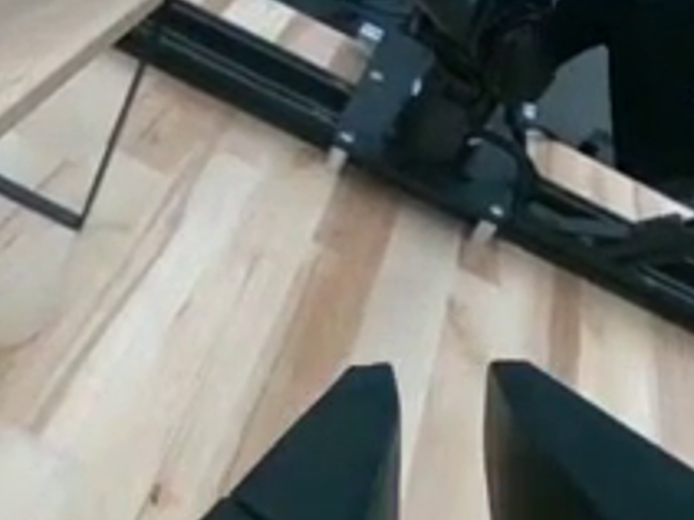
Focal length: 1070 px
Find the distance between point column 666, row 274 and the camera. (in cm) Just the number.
72.1
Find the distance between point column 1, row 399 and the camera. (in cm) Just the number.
44.0
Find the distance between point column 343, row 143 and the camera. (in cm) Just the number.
68.9
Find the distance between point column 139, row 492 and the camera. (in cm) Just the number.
43.2
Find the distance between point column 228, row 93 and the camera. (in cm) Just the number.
70.4
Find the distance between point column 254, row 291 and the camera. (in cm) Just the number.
56.3
